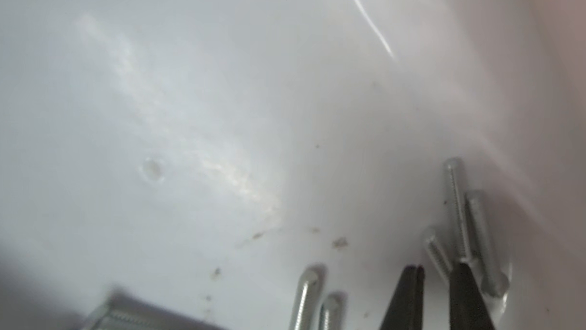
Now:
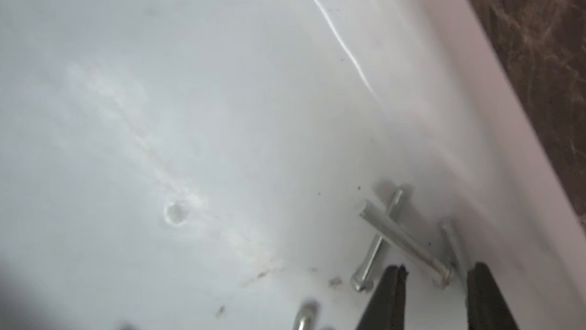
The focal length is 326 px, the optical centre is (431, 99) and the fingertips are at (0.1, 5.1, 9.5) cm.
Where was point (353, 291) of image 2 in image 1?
[360, 252]
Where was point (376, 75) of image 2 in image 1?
[376, 1]
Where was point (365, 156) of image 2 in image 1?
[366, 101]
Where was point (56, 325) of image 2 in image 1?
[40, 287]
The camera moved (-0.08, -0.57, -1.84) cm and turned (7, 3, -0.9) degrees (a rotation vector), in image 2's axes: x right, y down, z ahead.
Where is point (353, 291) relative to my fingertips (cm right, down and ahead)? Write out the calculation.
Match in image 1: (360, 252)
Lens distortion: small
Without the rotation = (360, 252) rotated by (-7, -3, 0.9) degrees = (333, 305)
Disparity in x = 333 - 353 = -20 px
Pixels from centre = 333 - 431 = -98 px
Depth = (focal length × move right - pixels from centre × move ahead) / disparity = (326 × (-0.08) - (-98) × (-1.84)) / (-20) = (-26.08 - 180.32) / (-20) = -206.4 / (-20) = 10.3 cm
Right of the camera ≈ -2.5 cm
Down from the camera ≈ 5.6 cm
Offset = (right, down, depth) - fingertips = (-2.5, 5.6, 10.3) - (0.1, 5.1, 9.5) = (-2.6, 0.5, 0.8) cm
Between the fingers? maybe
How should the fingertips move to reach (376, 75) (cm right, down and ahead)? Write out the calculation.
Match in image 1: (376, 1)
Lens distortion: small, but non-square pixels can throw off triangulation
Depth by eye ≈ 10.3 cm
Right of the camera = (x - centre x) × depth / focal length = (376 - 431) × 10.3 / 326 = -1.7 cm
Down from the camera = (y - centre y) × depth / focal length = (75 - 99) × 10.3 / 326 = -0.8 cm
Offset = (right, down, depth) - fingertips = (-1.7, -0.8, 10.3) - (0.1, 5.1, 9.5) = (-1.8, -5.9, 0.8) cm
Between the fingers? no
